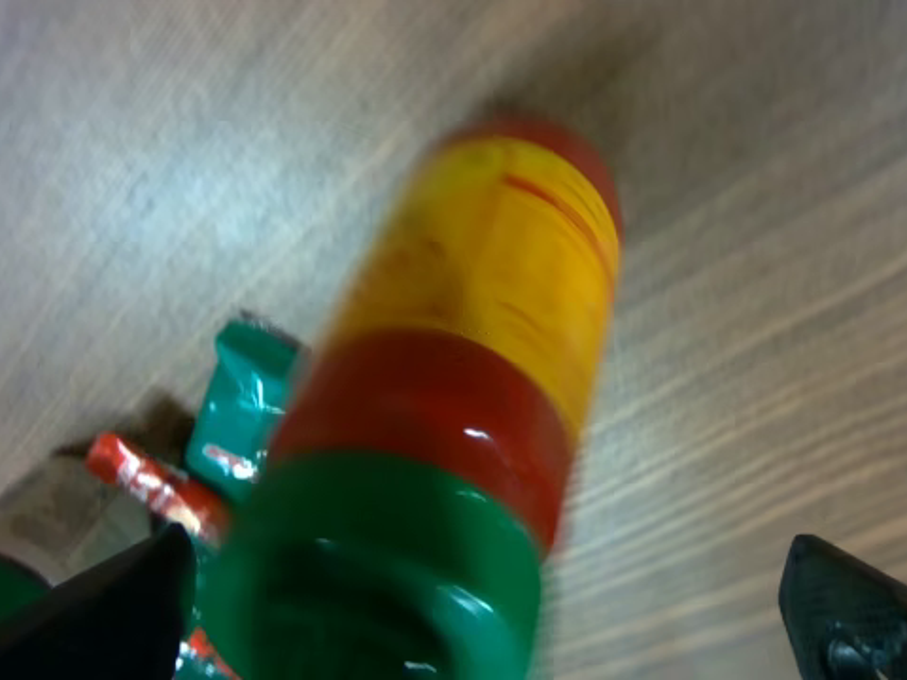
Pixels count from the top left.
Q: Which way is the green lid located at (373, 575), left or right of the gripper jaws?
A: Left, judging by the image.
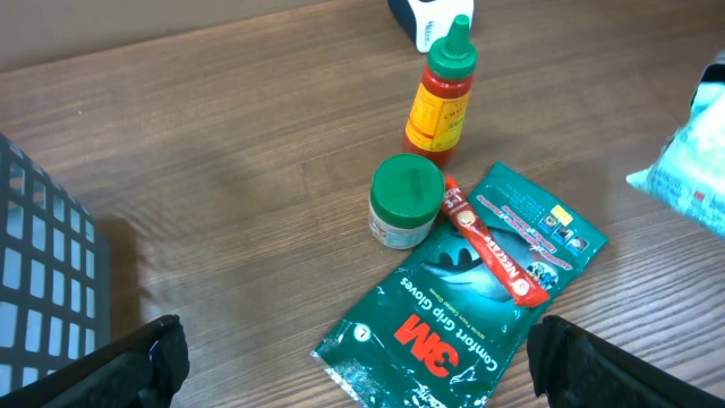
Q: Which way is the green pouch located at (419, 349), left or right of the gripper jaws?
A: Right, judging by the image.
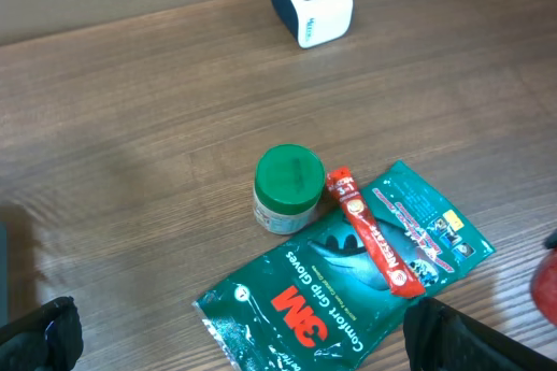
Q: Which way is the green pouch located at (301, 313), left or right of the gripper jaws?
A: Right, judging by the image.
